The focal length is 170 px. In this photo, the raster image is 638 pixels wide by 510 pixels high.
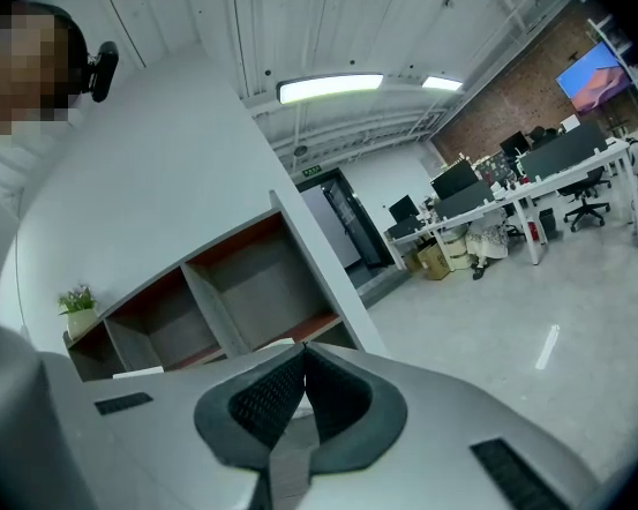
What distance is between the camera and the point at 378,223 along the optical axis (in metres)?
3.615

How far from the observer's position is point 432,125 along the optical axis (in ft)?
11.872

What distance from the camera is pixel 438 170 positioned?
4.027 m

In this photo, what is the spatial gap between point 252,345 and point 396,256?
3534mm

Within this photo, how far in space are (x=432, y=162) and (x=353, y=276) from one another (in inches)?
151.19

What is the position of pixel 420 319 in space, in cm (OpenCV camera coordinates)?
(122.0, 75.7, 185.7)

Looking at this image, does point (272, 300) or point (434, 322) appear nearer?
point (272, 300)

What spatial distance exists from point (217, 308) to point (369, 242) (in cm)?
371.6

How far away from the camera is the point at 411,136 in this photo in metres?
3.702

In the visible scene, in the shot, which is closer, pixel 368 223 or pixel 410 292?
pixel 410 292

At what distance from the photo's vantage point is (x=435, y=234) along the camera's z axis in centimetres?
240.2

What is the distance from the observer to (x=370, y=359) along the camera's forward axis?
8.2 centimetres

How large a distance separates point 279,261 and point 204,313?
24.0 cm

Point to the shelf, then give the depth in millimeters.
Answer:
[216, 291], 421 millimeters

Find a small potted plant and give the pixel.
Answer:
[77, 305]

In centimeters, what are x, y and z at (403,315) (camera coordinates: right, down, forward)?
(113.8, 80.8, 215.2)

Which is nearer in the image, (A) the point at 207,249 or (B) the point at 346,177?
(A) the point at 207,249

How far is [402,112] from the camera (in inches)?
107.10

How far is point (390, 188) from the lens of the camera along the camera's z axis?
3.771 metres
